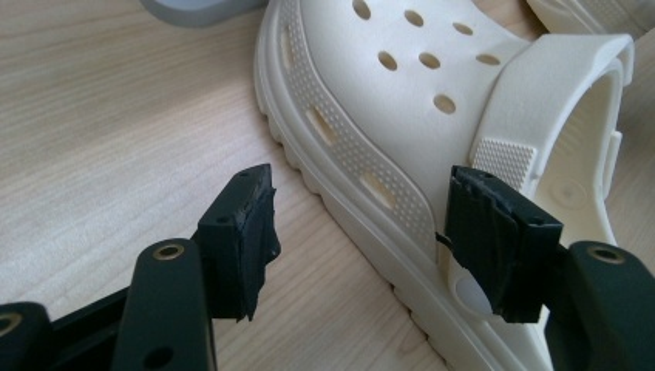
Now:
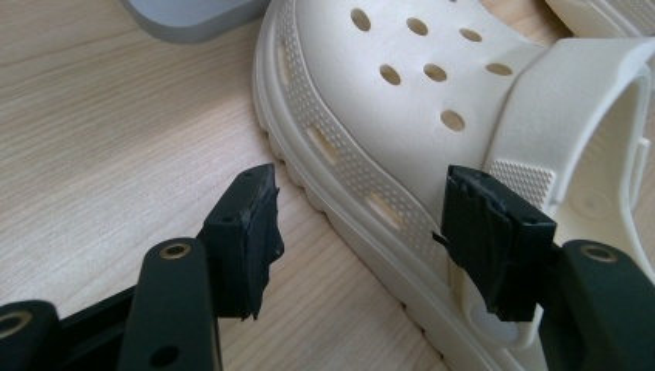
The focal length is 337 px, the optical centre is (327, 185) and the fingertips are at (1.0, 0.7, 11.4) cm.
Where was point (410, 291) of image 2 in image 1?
[399, 271]
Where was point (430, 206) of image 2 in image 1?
[424, 188]
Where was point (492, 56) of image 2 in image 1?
[481, 48]
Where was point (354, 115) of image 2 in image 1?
[352, 98]
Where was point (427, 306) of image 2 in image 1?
[415, 286]
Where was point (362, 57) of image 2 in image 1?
[361, 44]
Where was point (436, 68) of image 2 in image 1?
[430, 57]
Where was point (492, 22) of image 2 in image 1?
[482, 19]
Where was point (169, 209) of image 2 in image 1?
[168, 184]
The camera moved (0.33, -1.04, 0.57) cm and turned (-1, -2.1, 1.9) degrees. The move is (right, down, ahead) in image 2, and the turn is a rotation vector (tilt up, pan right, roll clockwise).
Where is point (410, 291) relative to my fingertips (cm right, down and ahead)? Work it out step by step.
In image 1: (399, 271)
Lens distortion: small
With the camera's turn undone = (399, 271) rotated by (1, 2.1, -1.9) degrees = (414, 263)
Parallax in y = 263 - 291 = -28 px
Pixels from centre = 263 - 185 = 78 px
Depth = (focal length * move down - pixels from centre * move ahead) / parallax = (337 * (-1.04) - 78 * 0.57) / (-28) = (-350.48 - 44.46) / (-28) = -394.94 / (-28) = 14.1 cm
Right of the camera = (x - centre x) * depth / focal length = (410 - 327) * 14.1 / 337 = 3.5 cm
Down from the camera = (y - centre y) * depth / focal length = (291 - 185) * 14.1 / 337 = 4.4 cm
From the fingertips = (right, down, depth) - fingertips = (3.5, 4.4, 14.1) - (1.0, 0.7, 11.4) = (2.5, 3.7, 2.7) cm
Between the fingers? no
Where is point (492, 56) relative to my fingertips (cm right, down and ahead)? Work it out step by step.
In image 1: (481, 48)
Lens distortion: small
With the camera's turn undone = (481, 48) rotated by (1, 2.1, -1.9) degrees = (493, 33)
Parallax in y = 33 - 56 = -23 px
Pixels from centre = 33 - 185 = -152 px
Depth = (focal length * move down - pixels from centre * move ahead) / parallax = (337 * (-1.04) - (-152) * 0.57) / (-23) = (-350.48 - (-86.64)) / (-23) = -263.84 / (-23) = 11.5 cm
Right of the camera = (x - centre x) * depth / focal length = (492 - 327) * 11.5 / 337 = 5.6 cm
Down from the camera = (y - centre y) * depth / focal length = (56 - 185) * 11.5 / 337 = -4.4 cm
From the fingertips = (right, down, depth) - fingertips = (5.6, -4.4, 11.5) - (1.0, 0.7, 11.4) = (4.6, -5.1, 0.1) cm
Between the fingers? no
